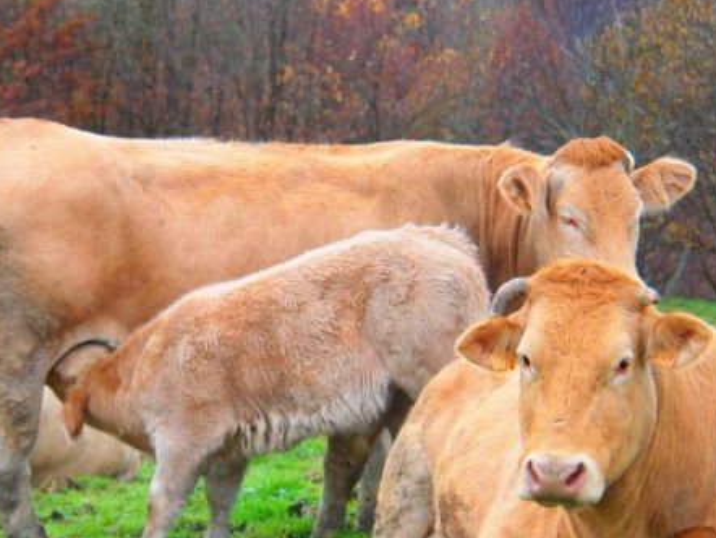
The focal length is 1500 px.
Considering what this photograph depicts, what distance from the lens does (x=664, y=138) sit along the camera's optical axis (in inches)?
1298

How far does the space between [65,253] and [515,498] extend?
11.5 feet

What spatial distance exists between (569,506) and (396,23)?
32.9m

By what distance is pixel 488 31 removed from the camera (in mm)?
38983

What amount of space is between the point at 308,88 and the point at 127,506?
84.2 feet

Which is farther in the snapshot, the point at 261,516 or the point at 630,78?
the point at 630,78

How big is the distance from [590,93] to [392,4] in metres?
6.38

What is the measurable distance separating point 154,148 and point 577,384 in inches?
187

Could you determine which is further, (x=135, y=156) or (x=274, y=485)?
(x=274, y=485)

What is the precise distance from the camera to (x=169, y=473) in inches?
322

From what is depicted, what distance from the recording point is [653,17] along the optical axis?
34283mm

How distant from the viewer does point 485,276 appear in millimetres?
9130

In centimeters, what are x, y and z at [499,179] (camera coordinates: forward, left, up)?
(941, -88, 56)

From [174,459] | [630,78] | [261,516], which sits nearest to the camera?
[174,459]

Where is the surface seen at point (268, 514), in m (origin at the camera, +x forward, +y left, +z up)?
(10.16, 0.61, -1.67)

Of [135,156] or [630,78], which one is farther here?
[630,78]

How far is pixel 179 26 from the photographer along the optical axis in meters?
38.2

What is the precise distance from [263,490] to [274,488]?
0.31 feet

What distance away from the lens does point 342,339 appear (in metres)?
8.27

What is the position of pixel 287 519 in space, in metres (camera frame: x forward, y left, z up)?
(9.94, 0.47, -1.66)

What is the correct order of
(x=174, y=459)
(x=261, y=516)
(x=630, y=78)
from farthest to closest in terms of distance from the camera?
(x=630, y=78) > (x=261, y=516) > (x=174, y=459)

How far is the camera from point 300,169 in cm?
945

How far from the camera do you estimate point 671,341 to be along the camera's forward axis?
5.45 m
